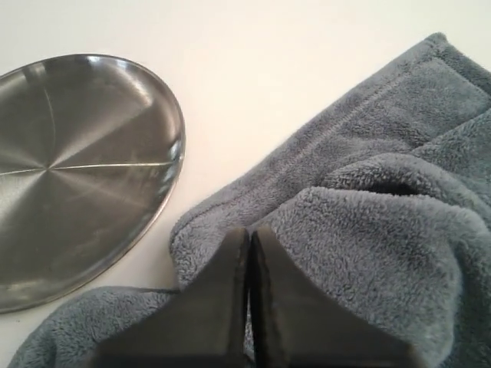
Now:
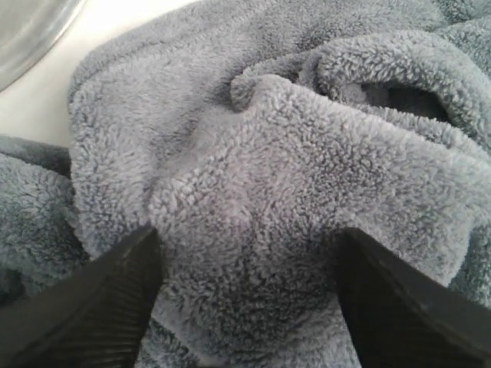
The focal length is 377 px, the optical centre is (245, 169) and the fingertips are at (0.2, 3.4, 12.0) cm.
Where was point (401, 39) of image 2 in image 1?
[374, 159]
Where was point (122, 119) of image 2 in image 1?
[206, 244]
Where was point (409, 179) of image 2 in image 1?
[392, 222]
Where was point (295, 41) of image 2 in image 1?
[311, 183]
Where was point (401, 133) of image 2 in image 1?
[381, 195]
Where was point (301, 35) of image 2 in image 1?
[314, 179]
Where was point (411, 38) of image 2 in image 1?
[380, 158]
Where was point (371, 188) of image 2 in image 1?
[373, 233]
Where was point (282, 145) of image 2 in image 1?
[310, 217]
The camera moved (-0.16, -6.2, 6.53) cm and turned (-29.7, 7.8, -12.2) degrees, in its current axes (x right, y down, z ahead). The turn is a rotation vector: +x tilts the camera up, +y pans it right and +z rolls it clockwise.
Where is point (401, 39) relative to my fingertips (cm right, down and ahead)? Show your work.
Same point in image 1: (374, 159)
Lens distortion: small
With the camera's turn undone = (374, 159) rotated by (29.7, -7.8, 12.2) degrees = (354, -25)
Parallax in y = -25 - 39 = -64 px
Pixels from centre = -25 - 169 = -194 px
Depth = (focal length * move down - pixels from centre * move ahead) / parallax = (377 * (-6.2) - (-194) * 6.53) / (-64) = (-2337.4 - (-1266.82)) / (-64) = -1070.58 / (-64) = 16.7 cm
Right of the camera = (x - centre x) * depth / focal length = (401 - 245) * 16.7 / 377 = 6.9 cm
Down from the camera = (y - centre y) * depth / focal length = (39 - 169) * 16.7 / 377 = -5.8 cm
Offset = (right, down, depth) - fingertips = (6.9, -5.8, 16.7) - (0.2, 3.4, 12.0) = (6.7, -9.2, 4.7) cm
Would closing now pinch that exact spot? no
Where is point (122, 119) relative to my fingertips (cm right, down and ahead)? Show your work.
Same point in image 1: (206, 244)
Lens distortion: small
With the camera's turn undone = (206, 244) rotated by (29.7, -7.8, 12.2) degrees = (156, 27)
Parallax in y = 27 - 119 = -92 px
Pixels from centre = 27 - 169 = -142 px
Depth = (focal length * move down - pixels from centre * move ahead) / parallax = (377 * (-6.2) - (-142) * 6.53) / (-92) = (-2337.4 - (-927.26)) / (-92) = -1410.14 / (-92) = 15.3 cm
Right of the camera = (x - centre x) * depth / focal length = (122 - 245) * 15.3 / 377 = -5.0 cm
Down from the camera = (y - centre y) * depth / focal length = (119 - 169) * 15.3 / 377 = -2.0 cm
Offset = (right, down, depth) - fingertips = (-5.0, -2.0, 15.3) - (0.2, 3.4, 12.0) = (-5.2, -5.4, 3.3) cm
Would closing now pinch that exact spot? no
